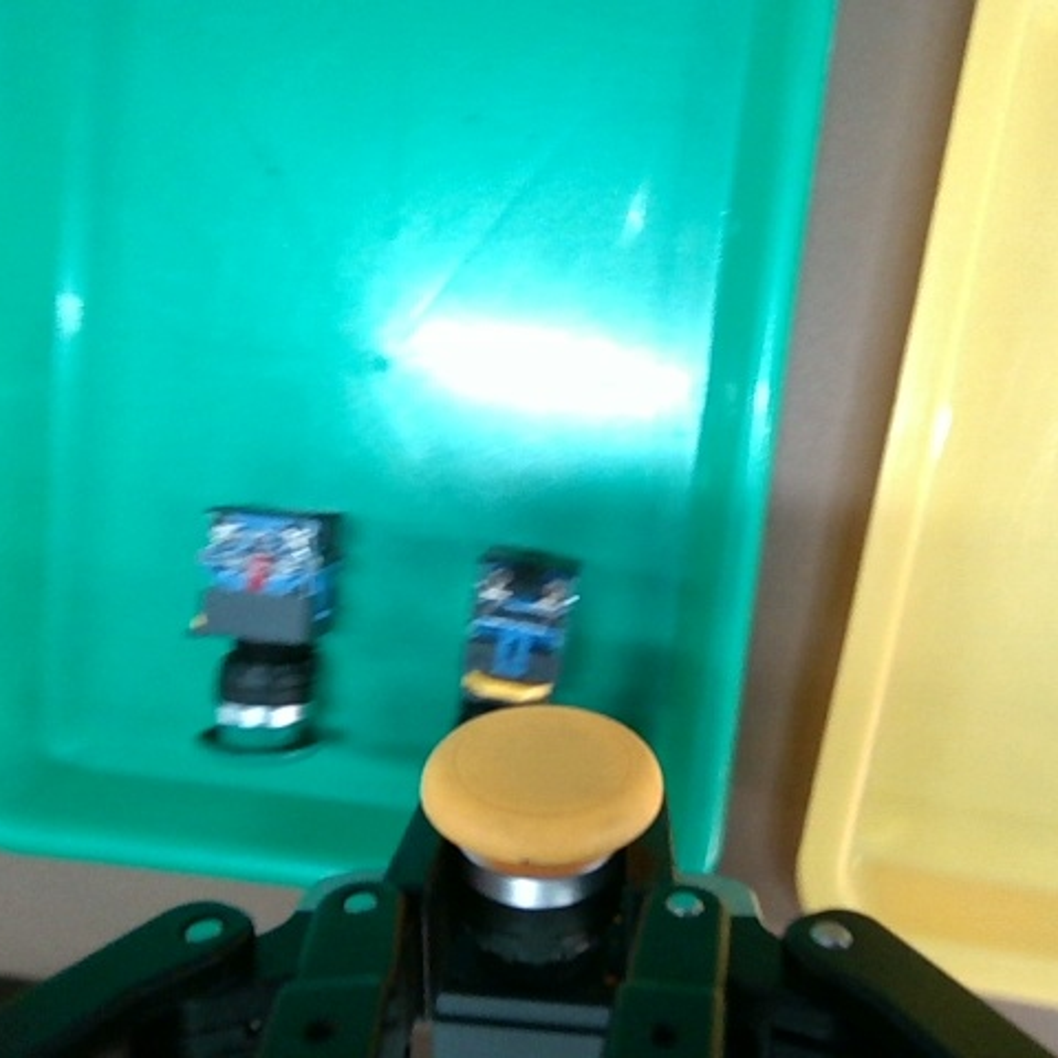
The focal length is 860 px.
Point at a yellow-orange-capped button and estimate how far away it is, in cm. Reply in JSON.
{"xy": [538, 787], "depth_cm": 13.0}
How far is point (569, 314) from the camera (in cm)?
27.2
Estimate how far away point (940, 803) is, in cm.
28.6
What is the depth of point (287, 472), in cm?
27.9
